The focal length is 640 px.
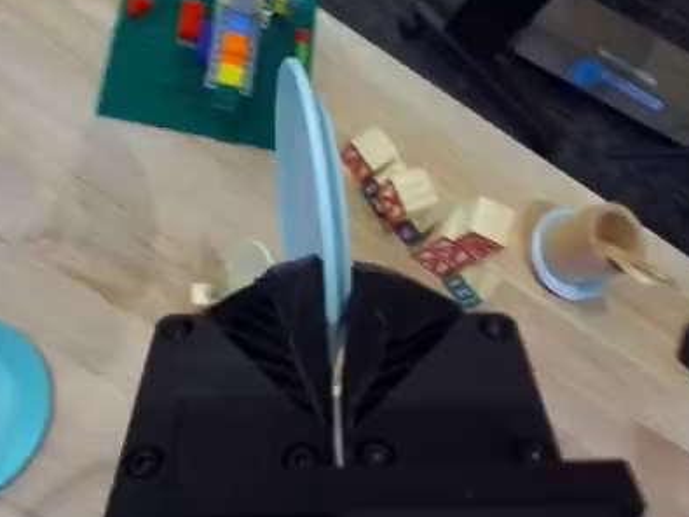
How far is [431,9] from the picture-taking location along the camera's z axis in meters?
1.635

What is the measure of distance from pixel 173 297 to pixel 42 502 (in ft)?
0.489

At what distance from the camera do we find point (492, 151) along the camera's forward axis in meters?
0.584

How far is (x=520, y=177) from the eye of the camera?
0.586m

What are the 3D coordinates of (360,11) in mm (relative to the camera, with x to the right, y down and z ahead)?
(41, -651, 1652)

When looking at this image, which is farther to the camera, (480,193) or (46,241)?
(480,193)

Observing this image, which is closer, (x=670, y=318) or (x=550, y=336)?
(x=550, y=336)

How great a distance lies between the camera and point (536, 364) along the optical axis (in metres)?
0.538

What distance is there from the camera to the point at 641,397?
0.565 m

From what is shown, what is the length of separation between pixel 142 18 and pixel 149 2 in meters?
0.014

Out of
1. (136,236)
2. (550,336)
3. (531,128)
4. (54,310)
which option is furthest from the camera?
(531,128)

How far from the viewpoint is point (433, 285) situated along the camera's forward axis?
52.6 centimetres

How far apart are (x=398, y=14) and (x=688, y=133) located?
0.921 m

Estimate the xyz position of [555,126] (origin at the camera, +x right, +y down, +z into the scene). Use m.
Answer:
(0.593, -0.372, 1.792)

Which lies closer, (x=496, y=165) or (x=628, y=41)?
(x=496, y=165)

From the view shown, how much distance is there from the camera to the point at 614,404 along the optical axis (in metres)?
0.554

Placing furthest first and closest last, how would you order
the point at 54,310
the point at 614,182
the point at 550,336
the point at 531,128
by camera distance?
the point at 614,182
the point at 531,128
the point at 550,336
the point at 54,310

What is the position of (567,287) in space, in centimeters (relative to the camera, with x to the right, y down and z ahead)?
(19.1, 2.4, 55.4)

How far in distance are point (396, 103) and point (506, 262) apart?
0.169 m

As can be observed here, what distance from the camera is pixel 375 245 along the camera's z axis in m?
0.518

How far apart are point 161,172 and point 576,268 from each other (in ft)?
1.112

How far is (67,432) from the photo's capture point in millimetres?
408

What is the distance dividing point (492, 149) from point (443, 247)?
0.487ft
